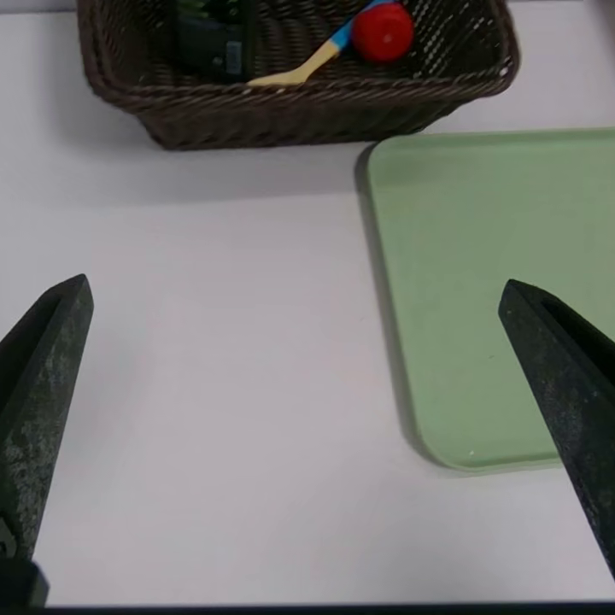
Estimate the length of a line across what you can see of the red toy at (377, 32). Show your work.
Actual size ≈ 5.0 cm
Opposite edges: (351, 32), (412, 32)
Size in the image = 412 - 351 = 61 px
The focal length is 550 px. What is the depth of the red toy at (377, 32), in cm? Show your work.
Depth = focal length × actual size / size in the image = 550 × 5.0 / 61 = 45.1 cm
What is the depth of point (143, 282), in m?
0.412
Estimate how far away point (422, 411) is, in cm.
38.1
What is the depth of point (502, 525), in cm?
35.7
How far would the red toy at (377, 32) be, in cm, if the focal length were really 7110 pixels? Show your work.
Depth = focal length × actual size / size in the image = 7110 × 5.0 / 61 = 582.8 cm
